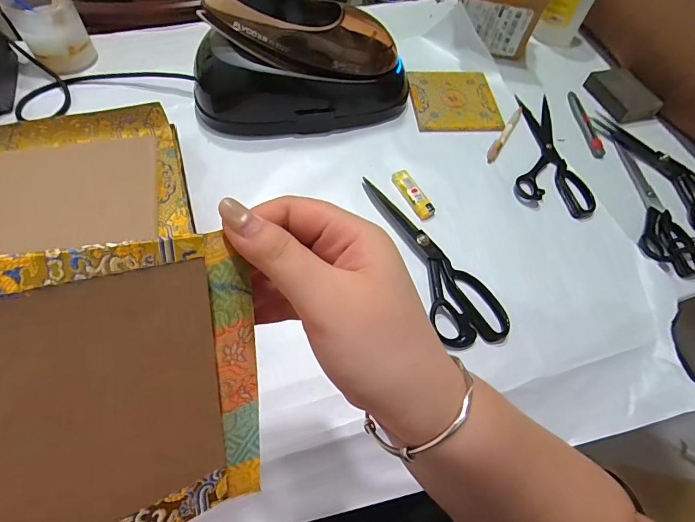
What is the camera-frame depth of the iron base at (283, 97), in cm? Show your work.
Edge pixels: (193, 72), (405, 108)
Physical span parallel to the image plane ≈ 29.3 cm
Span in the image = √((405 − 193)² + (108 − 72)²) = 215 px
Focal length ≈ 380 px
Depth = focal length × physical span / span in the image = 380 × 29.3 / 215 = 51.8 cm
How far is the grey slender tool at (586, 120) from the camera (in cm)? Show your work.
Edge pixels: (569, 91), (602, 158)
Physical span parallel to the image plane ≈ 11.3 cm
Span in the image = √((602 − 569)² + (158 − 91)²) = 75 px
Depth = focal length × physical span / span in the image = 380 × 11.3 / 75 = 57.3 cm
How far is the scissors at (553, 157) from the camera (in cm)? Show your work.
Edge pixels: (516, 96), (576, 219)
Physical span parallel to the image plane ≈ 19.6 cm
Span in the image = √((576 − 516)² + (219 − 96)²) = 137 px
Depth = focal length × physical span / span in the image = 380 × 19.6 / 137 = 54.4 cm
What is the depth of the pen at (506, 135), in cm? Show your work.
Edge pixels: (520, 107), (487, 162)
Physical span parallel to the image plane ≈ 9.5 cm
Span in the image = √((520 − 487)² + (162 − 107)²) = 64 px
Depth = focal length × physical span / span in the image = 380 × 9.5 / 64 = 56.4 cm
